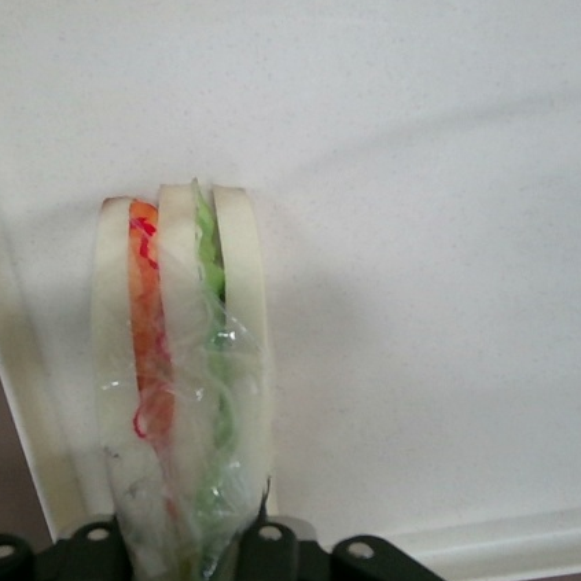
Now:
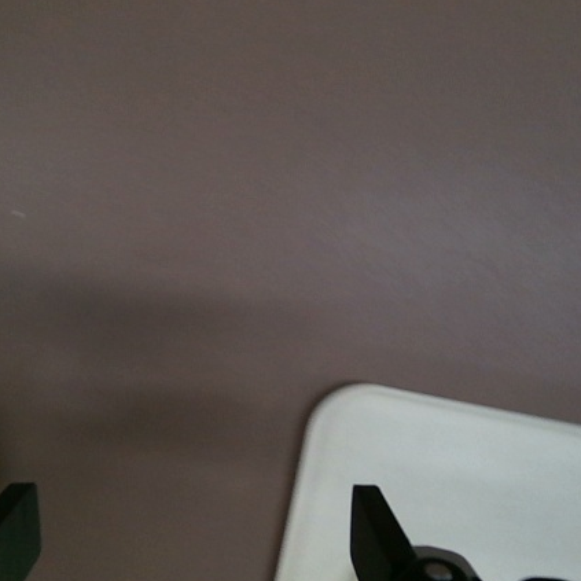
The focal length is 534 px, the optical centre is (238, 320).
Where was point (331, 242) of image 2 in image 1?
out of view
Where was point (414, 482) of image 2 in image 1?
[125, 53]
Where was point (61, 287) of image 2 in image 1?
out of view
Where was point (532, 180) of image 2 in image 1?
out of view
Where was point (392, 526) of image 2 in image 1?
on the gripper
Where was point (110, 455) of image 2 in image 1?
out of view
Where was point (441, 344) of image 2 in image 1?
out of view
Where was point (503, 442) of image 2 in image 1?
out of view
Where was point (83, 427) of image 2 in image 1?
out of view
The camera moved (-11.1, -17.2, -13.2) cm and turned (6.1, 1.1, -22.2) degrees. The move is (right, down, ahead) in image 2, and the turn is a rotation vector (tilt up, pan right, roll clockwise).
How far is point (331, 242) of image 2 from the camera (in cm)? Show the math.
Same point in image 1: out of view, so can't triangulate
Estimated depth ≈ 30.5 cm
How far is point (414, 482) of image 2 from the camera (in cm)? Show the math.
Same point in image 1: (125, 53)
Lens distortion: small
Corrected for the turn = (125, 53) rotated by (-6.1, -1.1, 22.2) degrees = (214, 96)
Parallax in y = 96 − 482 = -386 px
Pixels from centre = 96 − 320 = -224 px
Depth = (focal length × move down − pixels from centre × move ahead) / parallax = (534 × (-17.2) − (-224) × (-13.2)) / (-386) = (-9184.8 − 2956.8) / (-386) = -12141.6 / (-386) = 31.5 cm
